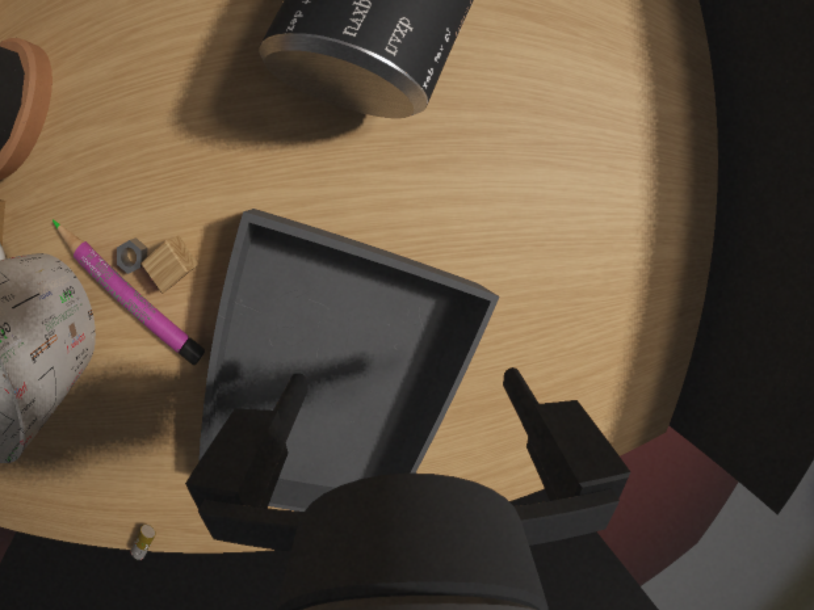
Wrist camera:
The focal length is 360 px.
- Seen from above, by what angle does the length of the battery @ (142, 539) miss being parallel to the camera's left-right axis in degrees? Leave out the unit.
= 50
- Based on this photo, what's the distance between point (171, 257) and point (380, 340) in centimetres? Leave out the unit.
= 12
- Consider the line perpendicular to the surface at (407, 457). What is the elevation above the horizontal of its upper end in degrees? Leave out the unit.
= 0
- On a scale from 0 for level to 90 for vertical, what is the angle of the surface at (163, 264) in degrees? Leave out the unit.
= 0
